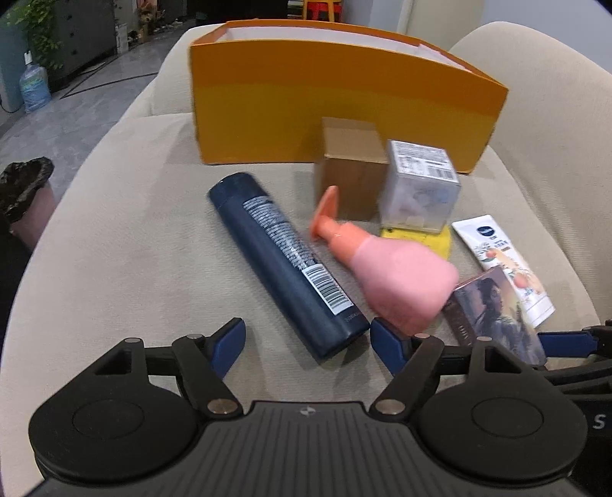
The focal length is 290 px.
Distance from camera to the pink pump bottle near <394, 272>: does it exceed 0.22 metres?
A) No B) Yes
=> A)
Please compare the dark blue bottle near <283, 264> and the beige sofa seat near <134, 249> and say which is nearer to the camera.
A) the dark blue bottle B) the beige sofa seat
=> A)
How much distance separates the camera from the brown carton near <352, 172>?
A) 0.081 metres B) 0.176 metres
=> B)
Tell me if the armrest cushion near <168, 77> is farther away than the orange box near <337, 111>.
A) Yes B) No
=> A)
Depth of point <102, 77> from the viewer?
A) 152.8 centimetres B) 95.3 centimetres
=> A)
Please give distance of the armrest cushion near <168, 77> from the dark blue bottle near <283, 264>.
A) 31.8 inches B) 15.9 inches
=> B)
